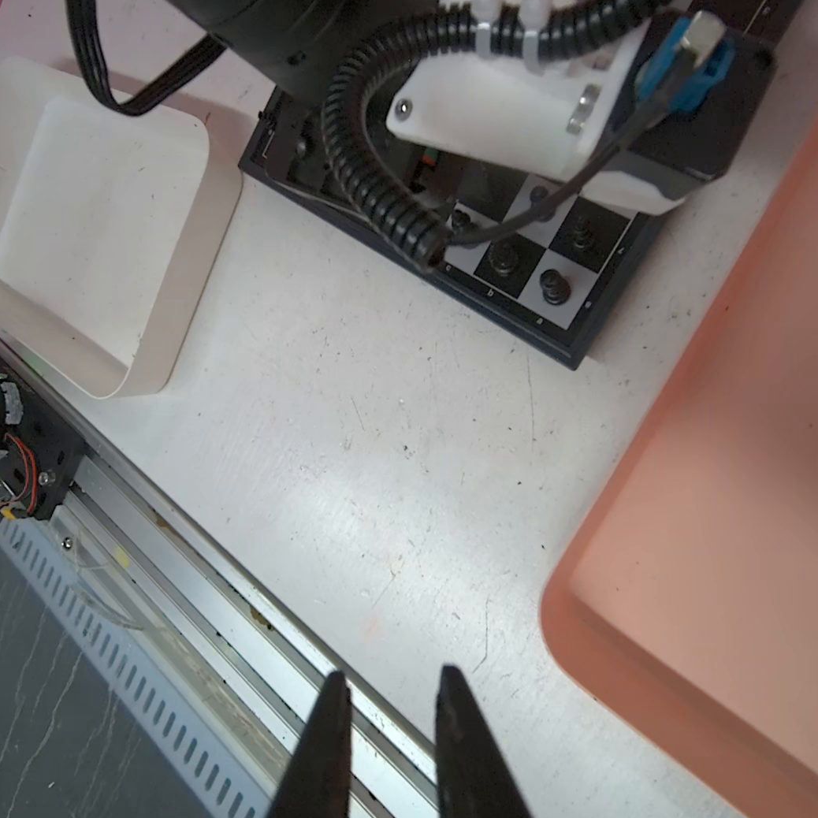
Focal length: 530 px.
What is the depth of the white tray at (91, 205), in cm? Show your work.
Physical size ≈ 19.0 cm
Edges: (28, 346), (117, 114)
Apparent size = √((117 − 28)² + (346 − 114)²) = 248 px
Distance from the camera = focal length × physical size / apparent size = 530 × 19.0 / 248 = 40.6 cm
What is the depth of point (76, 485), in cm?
42.5
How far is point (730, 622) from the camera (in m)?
0.233
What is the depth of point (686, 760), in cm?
20.5
